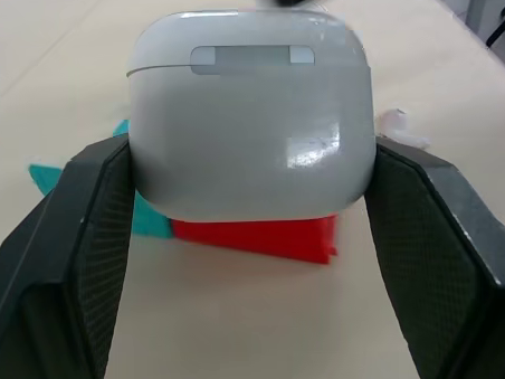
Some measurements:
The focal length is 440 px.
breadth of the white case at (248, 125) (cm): 5.0
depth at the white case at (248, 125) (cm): 8.7
